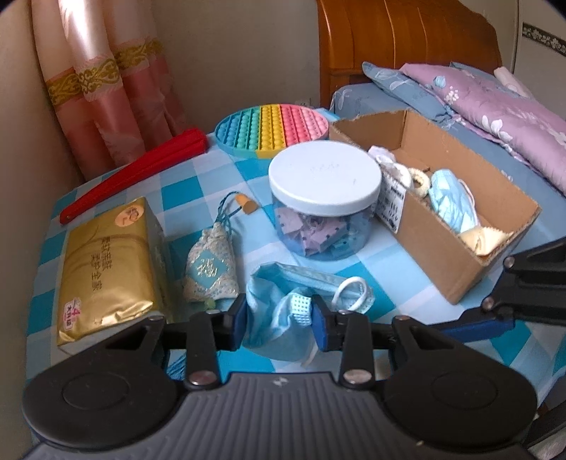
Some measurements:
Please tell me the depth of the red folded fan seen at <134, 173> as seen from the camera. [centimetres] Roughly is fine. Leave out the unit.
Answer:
35
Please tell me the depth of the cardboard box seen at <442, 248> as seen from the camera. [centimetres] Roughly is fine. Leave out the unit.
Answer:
18
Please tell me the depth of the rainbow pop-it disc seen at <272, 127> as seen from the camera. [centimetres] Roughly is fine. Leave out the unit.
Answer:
42
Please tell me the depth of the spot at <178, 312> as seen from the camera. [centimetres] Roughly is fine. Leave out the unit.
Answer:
20
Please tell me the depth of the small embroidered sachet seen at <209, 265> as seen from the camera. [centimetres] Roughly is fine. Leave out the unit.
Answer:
22
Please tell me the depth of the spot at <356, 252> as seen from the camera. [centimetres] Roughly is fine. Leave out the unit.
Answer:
24
